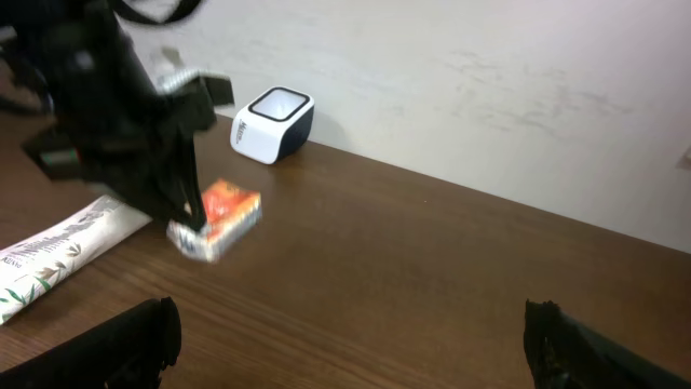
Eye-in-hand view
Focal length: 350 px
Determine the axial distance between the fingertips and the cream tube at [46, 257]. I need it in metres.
0.152 m

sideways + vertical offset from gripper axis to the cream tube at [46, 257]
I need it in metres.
left by 0.232 m / down by 0.087 m

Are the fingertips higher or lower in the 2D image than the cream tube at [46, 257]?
lower

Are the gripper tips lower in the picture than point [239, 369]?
no

